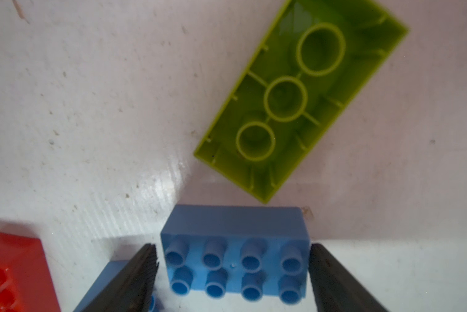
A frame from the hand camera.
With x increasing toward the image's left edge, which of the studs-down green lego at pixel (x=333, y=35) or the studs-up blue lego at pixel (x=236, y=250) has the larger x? the studs-up blue lego
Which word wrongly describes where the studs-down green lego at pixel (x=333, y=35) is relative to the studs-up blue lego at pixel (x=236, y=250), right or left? left
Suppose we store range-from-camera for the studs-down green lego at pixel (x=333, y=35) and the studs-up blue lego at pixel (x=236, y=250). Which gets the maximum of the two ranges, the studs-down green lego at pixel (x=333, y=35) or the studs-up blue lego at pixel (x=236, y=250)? the studs-up blue lego
